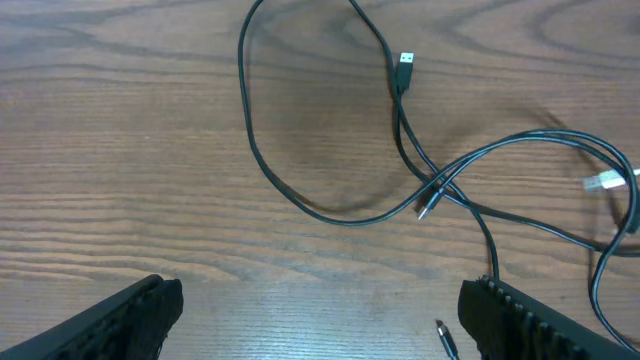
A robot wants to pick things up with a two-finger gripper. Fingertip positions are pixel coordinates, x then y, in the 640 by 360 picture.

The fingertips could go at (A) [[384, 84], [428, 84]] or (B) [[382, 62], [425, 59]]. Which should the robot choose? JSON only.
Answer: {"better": "B", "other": "slips"}

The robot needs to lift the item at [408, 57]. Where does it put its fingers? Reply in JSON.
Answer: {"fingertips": [[383, 65], [426, 71]]}

